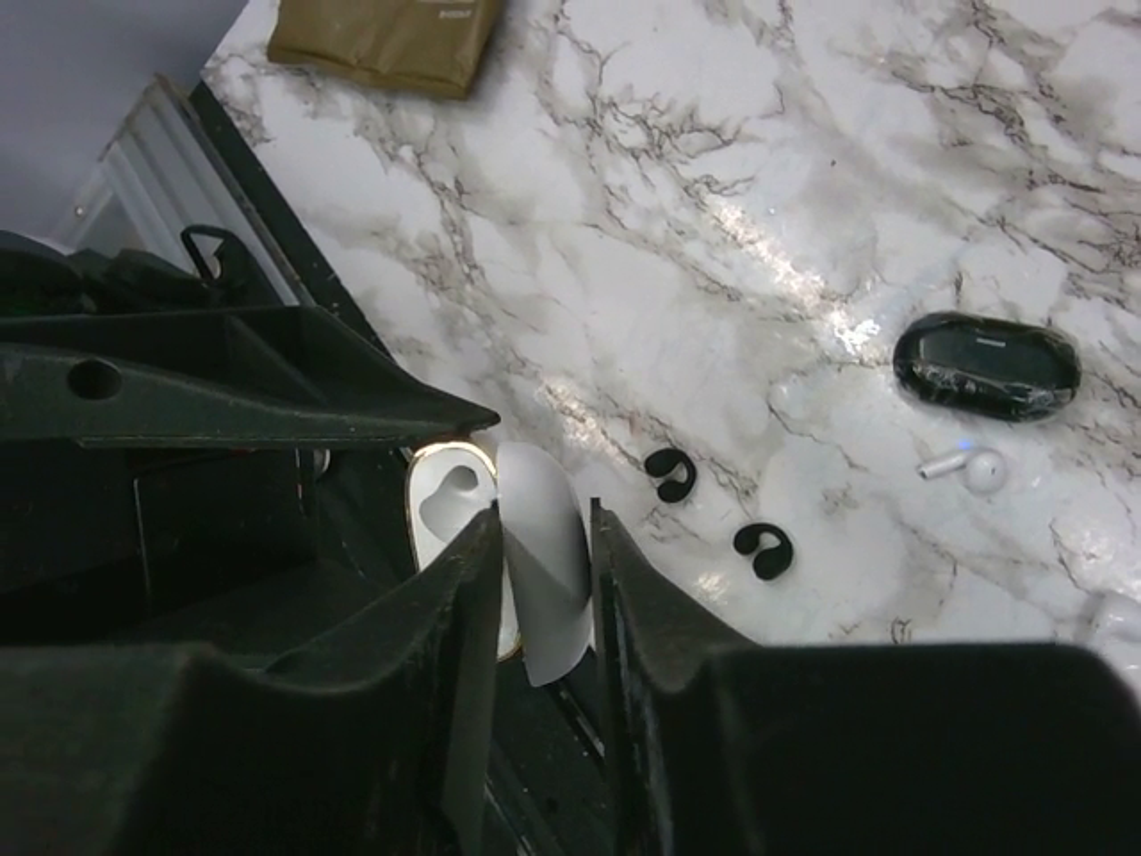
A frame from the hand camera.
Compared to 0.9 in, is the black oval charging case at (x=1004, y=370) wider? yes
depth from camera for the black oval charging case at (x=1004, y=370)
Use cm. 27.0
